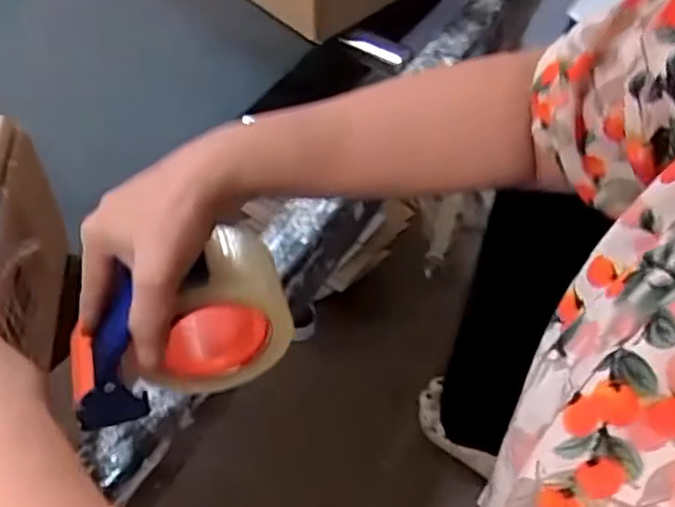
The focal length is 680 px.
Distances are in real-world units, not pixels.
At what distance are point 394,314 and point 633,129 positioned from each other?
4.218ft

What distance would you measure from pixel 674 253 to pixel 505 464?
0.382 ft

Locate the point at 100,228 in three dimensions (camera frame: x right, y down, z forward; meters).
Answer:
(-0.135, -0.014, 0.385)

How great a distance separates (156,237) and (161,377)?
0.116m

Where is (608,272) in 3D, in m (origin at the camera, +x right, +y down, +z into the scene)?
(0.121, 0.009, 0.309)

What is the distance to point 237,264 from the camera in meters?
0.418

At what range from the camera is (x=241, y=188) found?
0.381 meters

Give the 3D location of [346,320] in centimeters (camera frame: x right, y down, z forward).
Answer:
(2.0, 15.0, 152.8)

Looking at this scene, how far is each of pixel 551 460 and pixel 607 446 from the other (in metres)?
0.020

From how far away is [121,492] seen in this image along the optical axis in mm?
505

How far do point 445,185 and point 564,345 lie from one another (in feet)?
0.456

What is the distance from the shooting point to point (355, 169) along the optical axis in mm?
392

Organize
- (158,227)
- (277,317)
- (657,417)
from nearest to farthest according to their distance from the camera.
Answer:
(657,417), (158,227), (277,317)

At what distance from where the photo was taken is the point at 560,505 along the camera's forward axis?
0.779 ft

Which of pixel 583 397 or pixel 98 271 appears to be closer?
pixel 583 397

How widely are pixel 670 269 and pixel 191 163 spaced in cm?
24.2

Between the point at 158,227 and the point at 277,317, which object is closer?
the point at 158,227

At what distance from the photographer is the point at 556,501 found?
0.238 m

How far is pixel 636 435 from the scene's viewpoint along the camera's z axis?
0.737 feet

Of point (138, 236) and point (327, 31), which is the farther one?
point (327, 31)

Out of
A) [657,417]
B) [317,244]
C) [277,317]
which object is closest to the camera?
[657,417]

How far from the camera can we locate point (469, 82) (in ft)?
1.265

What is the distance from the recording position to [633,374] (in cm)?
22.4
